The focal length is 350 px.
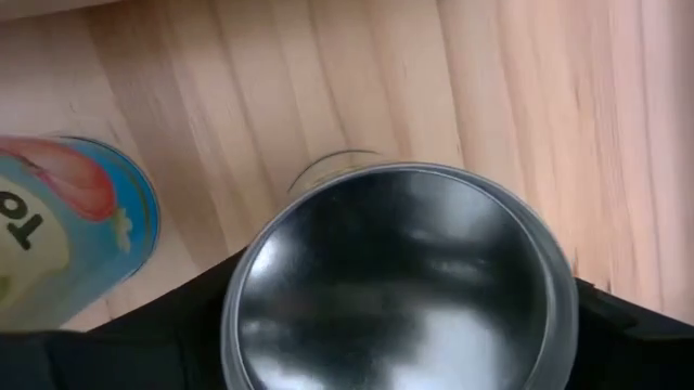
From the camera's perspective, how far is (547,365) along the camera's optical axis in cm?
7.4

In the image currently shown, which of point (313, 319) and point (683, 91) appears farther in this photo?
point (683, 91)

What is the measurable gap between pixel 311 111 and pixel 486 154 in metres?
0.085

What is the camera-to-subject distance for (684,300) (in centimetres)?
19.5

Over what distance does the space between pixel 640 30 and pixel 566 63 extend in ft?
0.139

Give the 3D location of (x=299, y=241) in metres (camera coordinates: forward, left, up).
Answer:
(0.075, 0.010, -0.009)

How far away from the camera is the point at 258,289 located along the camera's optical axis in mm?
74

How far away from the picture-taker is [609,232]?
184 millimetres

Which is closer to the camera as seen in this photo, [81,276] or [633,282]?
[81,276]

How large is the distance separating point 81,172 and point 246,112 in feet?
0.210

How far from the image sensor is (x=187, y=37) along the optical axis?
0.470 feet

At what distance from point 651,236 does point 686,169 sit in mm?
40

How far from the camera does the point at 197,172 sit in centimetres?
15.1

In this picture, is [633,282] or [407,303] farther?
[633,282]

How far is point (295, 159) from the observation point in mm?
156

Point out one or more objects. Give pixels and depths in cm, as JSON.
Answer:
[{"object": "tomato label", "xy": [61, 235], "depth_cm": 9.2}]

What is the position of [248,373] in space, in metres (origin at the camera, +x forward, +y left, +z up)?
(0.072, 0.020, -0.037)

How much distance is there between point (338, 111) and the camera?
6.12 inches
